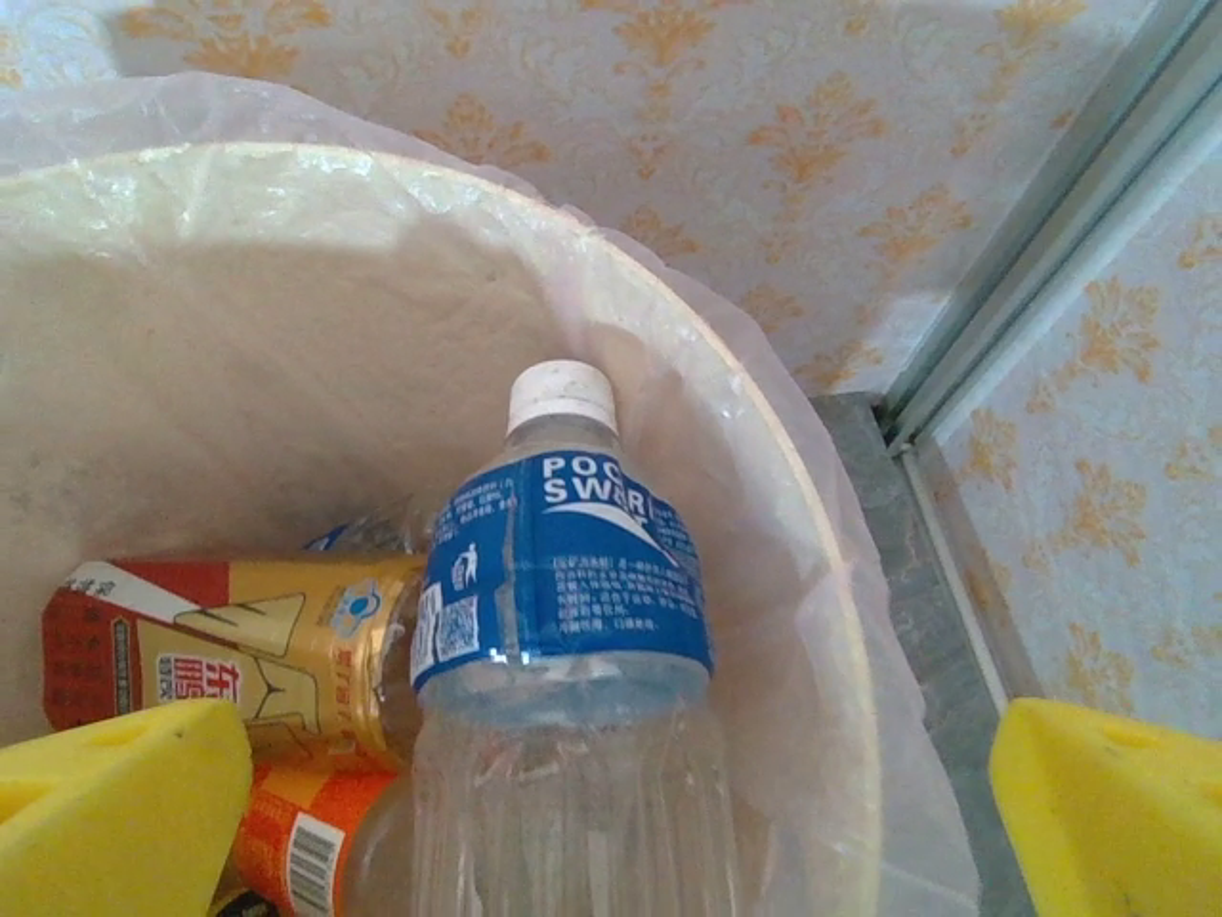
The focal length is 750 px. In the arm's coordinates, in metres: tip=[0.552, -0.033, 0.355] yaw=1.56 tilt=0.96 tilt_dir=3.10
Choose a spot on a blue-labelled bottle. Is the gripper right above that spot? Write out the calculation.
Blue-labelled bottle: at (569, 784)
Going straight down, the gripper lands at: (609, 776)
Offset right in the picture ≈ -0.007 m
Offset up in the picture ≈ -0.001 m
Picture right, in the arm's axes = (cos(yaw), sin(yaw)) = (cos(1.56), sin(1.56)) = (0.011, 1.000)
Picture up, in the arm's axes = (-sin(yaw), cos(yaw)) = (-1.000, 0.011)
Move = offset right × picture right + offset up × picture up = -0.007 × (0.011, 1.000) + (-0.001) × (-1.000, 0.011) = (0.001, -0.007) m
Target = tip + move = (0.552, -0.033) + (0.001, -0.007) = (0.553, -0.040) m
Distance to move = √(0.001² + (-0.007)²) = 0.007 m
Lined up (within 0.02 m)? 0.007 < 0.02, so yes
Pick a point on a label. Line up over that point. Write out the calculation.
Label: at (596, 554)
Going straight down, the gripper lands at: (609, 776)
Offset right in the picture ≈ -0.003 m
Offset up in the picture ≈ 0.043 m
Picture right, in the arm's axes = (cos(yaw), sin(yaw)) = (cos(1.56), sin(1.56)) = (0.011, 1.000)
Picture up, in the arm's axes = (-sin(yaw), cos(yaw)) = (-1.000, 0.011)
Move = offset right × picture right + offset up × picture up = -0.003 × (0.011, 1.000) + 0.043 × (-1.000, 0.011) = (-0.043, -0.003) m
Target = tip + move = (0.552, -0.033) + (-0.043, -0.003) = (0.509, -0.036) m
Distance to move = √((-0.043)² + (-0.003)²) = 0.043 m
Lined up to begin with (within 0.02 m)? 0.043 ≥ 0.02, so no
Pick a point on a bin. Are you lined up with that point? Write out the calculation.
Bin: at (273, 310)
Going straight down, the gripper lands at: (609, 776)
Offset right in the picture ≈ -0.103 m
Offset up in the picture ≈ 0.135 m
Picture right, in the arm's axes = (cos(yaw), sin(yaw)) = (cos(1.56), sin(1.56)) = (0.011, 1.000)
Picture up, in the arm's axes = (-sin(yaw), cos(yaw)) = (-1.000, 0.011)
Move = offset right × picture right + offset up × picture up = -0.103 × (0.011, 1.000) + 0.135 × (-1.000, 0.011) = (-0.136, -0.102) m
Target = tip + move = (0.552, -0.033) + (-0.136, -0.102) = (0.416, -0.135) m
Distance to move = √((-0.136)² + (-0.102)²) = 0.170 m
Lined up (within 0.02 m)? 0.170 ≥ 0.02, so no
